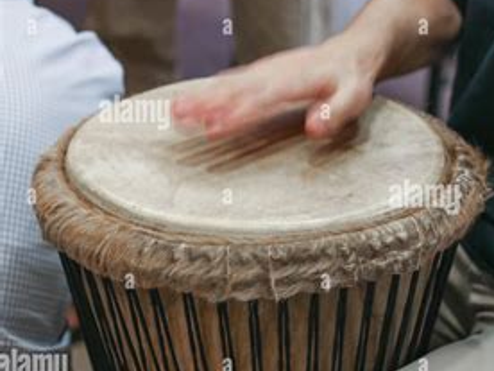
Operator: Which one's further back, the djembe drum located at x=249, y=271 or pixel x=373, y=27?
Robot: Pixel x=373, y=27.
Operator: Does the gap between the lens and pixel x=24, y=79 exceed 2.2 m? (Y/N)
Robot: N.
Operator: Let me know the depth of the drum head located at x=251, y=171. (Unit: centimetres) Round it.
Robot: Around 138 cm.
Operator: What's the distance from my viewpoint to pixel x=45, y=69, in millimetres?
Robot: Around 1510 mm.
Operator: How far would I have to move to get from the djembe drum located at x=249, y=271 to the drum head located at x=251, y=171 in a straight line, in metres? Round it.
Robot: Around 0.13 m.
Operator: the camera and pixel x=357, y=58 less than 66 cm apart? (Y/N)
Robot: N.
